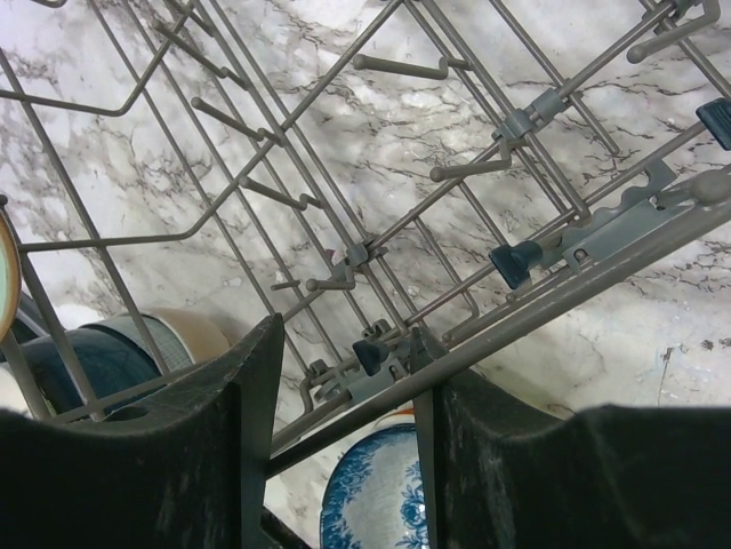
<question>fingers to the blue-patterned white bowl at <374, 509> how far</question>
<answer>12 centimeters from the fingertips.</answer>
